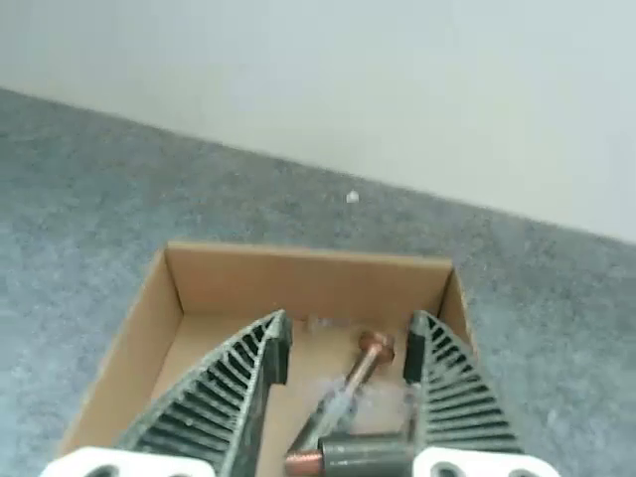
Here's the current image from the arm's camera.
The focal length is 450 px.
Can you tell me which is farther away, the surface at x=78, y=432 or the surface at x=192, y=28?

The surface at x=192, y=28

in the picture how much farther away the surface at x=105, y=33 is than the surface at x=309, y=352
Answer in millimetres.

159mm

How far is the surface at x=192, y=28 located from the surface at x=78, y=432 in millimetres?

320mm

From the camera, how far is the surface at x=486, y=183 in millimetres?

349mm

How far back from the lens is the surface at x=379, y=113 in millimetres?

350mm

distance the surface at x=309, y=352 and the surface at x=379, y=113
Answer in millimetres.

196mm

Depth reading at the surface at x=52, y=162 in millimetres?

400mm

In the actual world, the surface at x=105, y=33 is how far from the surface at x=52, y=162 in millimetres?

127mm

